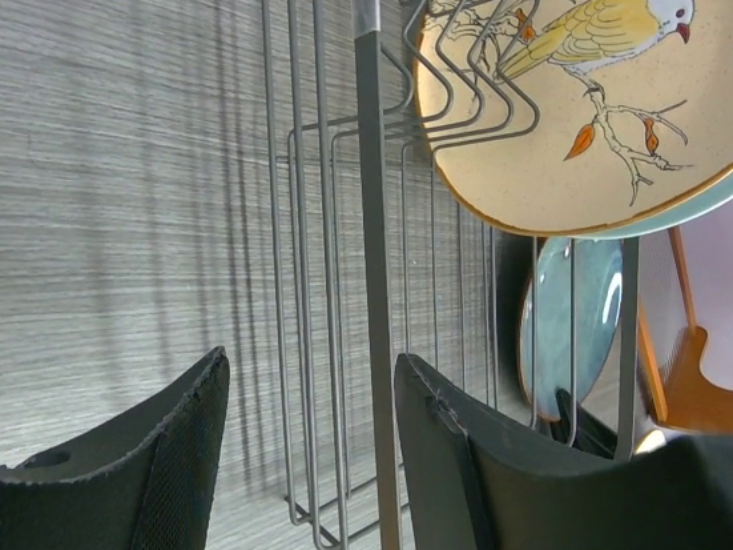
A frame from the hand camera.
**Question:** so is the tan bird plate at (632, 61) left of the tool tip or what
(yes/no)
**Answer:** no

**Question:** How far must the end effector move forward until its tips are level with the tan bird plate?
**Answer:** Close to 0.177 meters.

